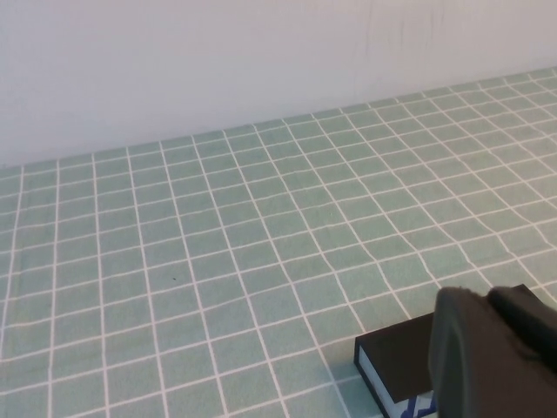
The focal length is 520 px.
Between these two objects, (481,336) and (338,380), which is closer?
(481,336)

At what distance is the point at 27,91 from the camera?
2.281 ft

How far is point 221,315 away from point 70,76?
39.5 cm

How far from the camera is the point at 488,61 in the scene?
879 mm

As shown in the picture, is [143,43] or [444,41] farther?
[444,41]

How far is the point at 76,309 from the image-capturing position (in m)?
0.549

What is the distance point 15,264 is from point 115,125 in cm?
25.0

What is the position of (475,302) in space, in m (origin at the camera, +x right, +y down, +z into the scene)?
(0.038, 0.016, 0.101)

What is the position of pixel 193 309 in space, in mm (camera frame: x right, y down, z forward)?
(-83, 95, 537)

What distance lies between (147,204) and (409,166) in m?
0.351

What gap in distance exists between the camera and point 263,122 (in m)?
0.827

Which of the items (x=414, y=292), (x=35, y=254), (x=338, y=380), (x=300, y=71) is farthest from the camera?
(x=300, y=71)

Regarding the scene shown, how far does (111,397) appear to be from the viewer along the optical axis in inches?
18.29

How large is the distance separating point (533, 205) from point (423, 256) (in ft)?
0.521

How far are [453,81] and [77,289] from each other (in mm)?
670

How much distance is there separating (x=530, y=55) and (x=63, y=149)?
2.522ft

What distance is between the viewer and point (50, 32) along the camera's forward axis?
25.78 inches

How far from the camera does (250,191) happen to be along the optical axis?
2.263ft

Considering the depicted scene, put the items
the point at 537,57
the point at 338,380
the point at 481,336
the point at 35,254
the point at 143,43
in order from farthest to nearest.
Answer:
the point at 537,57 > the point at 143,43 > the point at 35,254 > the point at 338,380 > the point at 481,336

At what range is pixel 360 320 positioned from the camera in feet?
1.675

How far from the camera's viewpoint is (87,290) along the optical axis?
57.0cm

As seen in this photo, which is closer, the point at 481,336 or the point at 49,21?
the point at 481,336

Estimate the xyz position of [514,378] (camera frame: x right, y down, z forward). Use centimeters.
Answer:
(3.3, 2.2, 7.2)
